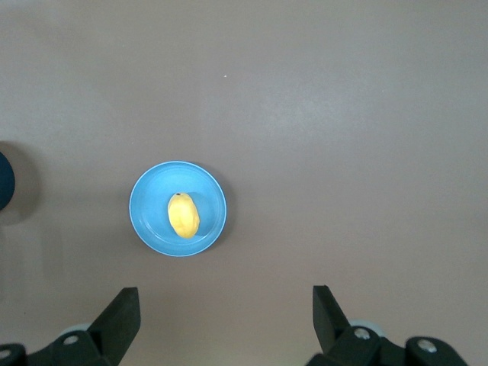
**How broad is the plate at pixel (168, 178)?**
19.6 cm, roughly.

